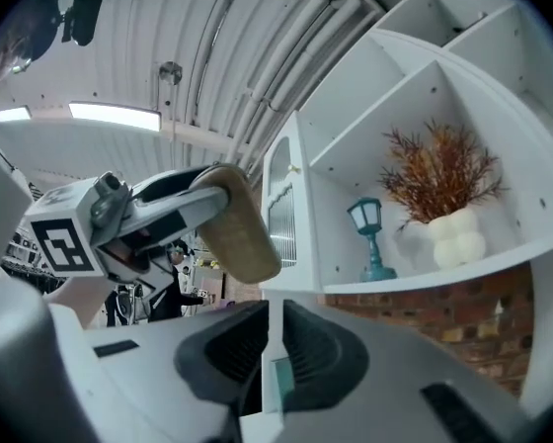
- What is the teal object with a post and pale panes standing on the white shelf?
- A small decorative lantern or lamp post
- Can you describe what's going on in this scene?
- A robot gripper is reaching up beside a white shelf unit that holds a teal lantern and a white vase of reddish-brown twigs. Another robot arm with a black-and-white square marker on it is on the left, next to a tan rounded object. Behind them are a brick wall and a high white ceiling with pipes and bright lights.
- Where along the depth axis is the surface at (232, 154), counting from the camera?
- Close to 59.3 inches.
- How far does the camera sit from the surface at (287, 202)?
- I'd say 18.1 inches.
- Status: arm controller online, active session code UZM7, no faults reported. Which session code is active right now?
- UZM7
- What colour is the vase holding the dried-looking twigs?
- White or cream
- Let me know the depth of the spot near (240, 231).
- Maybe 6.5 inches.
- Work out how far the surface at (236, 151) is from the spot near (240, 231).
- My estimate is 62.1 inches.
